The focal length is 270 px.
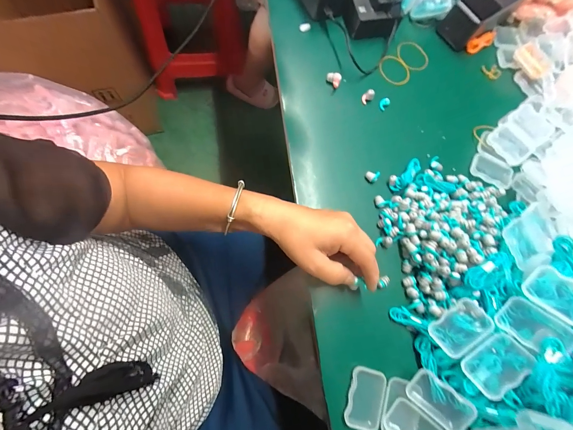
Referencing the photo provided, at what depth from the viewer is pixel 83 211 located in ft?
0.803

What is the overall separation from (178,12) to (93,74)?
744 millimetres

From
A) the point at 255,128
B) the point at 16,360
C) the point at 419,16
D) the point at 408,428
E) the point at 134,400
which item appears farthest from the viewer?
the point at 255,128

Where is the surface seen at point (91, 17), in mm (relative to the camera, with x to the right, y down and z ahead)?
(-780, -791, 1078)

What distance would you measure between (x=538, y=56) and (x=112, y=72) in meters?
1.589

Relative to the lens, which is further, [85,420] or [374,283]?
[374,283]

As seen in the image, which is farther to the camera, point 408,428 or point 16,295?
point 408,428

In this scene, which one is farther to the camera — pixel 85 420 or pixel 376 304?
pixel 376 304

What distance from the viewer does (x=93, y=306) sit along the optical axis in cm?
22.9

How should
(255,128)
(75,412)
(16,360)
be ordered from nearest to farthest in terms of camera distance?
(16,360), (75,412), (255,128)

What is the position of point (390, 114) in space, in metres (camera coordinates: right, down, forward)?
(0.146, -0.140, 0.377)

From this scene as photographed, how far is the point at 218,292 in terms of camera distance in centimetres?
46.0

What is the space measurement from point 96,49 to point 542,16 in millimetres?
1577

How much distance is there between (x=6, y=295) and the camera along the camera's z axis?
169 millimetres

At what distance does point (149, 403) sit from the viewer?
0.240 metres

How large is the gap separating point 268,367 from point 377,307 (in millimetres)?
287

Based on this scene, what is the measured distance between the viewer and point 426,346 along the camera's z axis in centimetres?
29.4

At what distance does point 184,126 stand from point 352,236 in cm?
109.1

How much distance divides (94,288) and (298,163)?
0.249m

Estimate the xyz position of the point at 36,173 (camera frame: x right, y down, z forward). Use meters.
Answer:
(-0.188, -0.031, 0.203)

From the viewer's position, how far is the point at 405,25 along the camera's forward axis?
0.418m

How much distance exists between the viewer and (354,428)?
27.1 centimetres

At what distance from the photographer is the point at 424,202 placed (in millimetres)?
333
